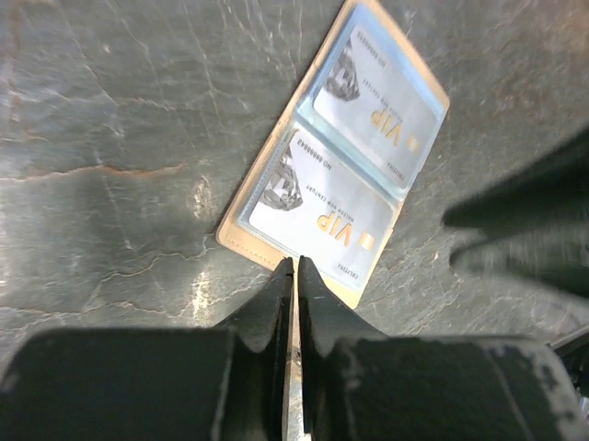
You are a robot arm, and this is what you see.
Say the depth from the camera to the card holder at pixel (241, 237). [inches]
7.1in

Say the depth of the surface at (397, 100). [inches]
8.5in

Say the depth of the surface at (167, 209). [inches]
6.3in

